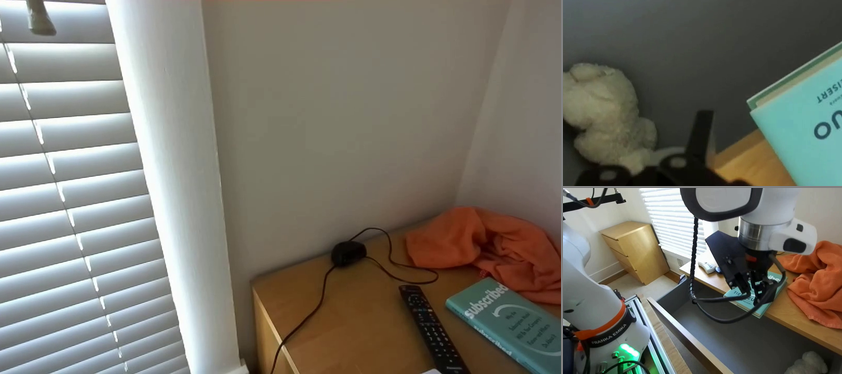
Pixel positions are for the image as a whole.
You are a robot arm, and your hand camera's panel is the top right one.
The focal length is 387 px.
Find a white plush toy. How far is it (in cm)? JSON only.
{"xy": [600, 108], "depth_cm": 45.0}
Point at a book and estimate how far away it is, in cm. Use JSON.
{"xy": [795, 118], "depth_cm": 28.6}
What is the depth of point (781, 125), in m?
0.28
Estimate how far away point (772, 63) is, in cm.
54.5
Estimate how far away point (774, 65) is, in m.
0.55
